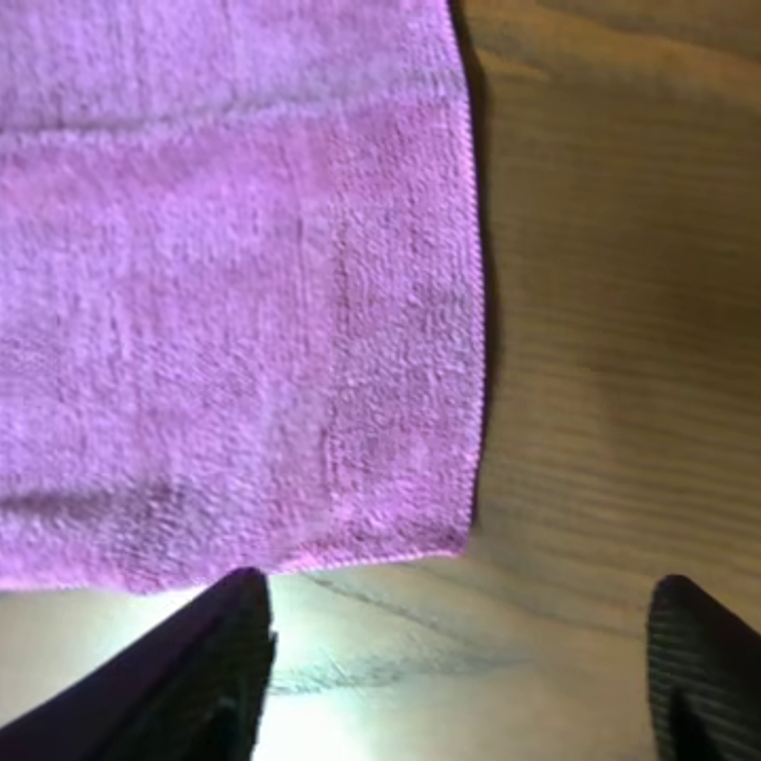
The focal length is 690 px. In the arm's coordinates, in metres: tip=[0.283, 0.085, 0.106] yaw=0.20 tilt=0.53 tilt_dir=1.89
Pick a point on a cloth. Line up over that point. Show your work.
Cloth: at (136, 256)
Going straight down, the gripper lands at: (483, 526)
Gap right in the picture ≈ -0.113 m
Gap up in the picture ≈ 0.085 m
Picture right, in the arm's axes = (cos(yaw), sin(yaw)) = (cos(0.20), sin(0.20)) = (0.980, 0.199)
Picture up, in the arm's axes = (-sin(yaw), cos(yaw)) = (-0.199, 0.980)
Move = gap right × picture right + gap up × picture up = -0.113 × (0.980, 0.199) + 0.085 × (-0.199, 0.980) = (-0.128, 0.061) m
Goal = tip + move = (0.283, 0.085) + (-0.128, 0.061) = (0.155, 0.146) m
Length of the move = √((-0.128)² + 0.061²) = 0.142 m
Lined up before the move (within 0.02 m)? 0.142 ≥ 0.02, so no
